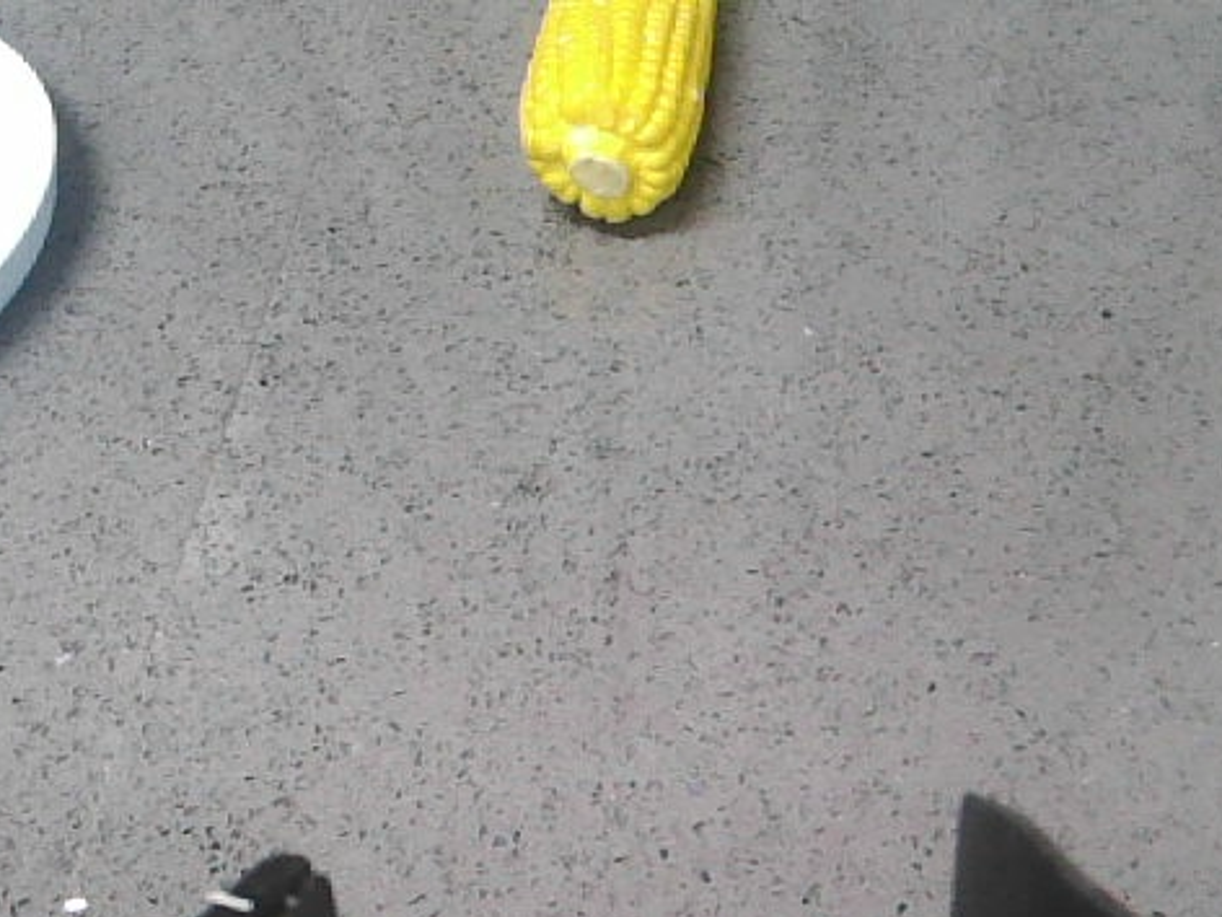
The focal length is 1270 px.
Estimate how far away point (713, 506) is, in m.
0.328
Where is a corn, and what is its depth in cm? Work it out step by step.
Pixel: (620, 66)
Opposite edges: (523, 88), (699, 117)
Apparent size = √((699 - 523)² + (117 - 88)²) = 178 px
Real size ≈ 5.1 cm
Depth = focal length · real size / apparent size = 1270 · 5.1 / 178 = 36.4 cm
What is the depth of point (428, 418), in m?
0.346
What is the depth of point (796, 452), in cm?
33.6
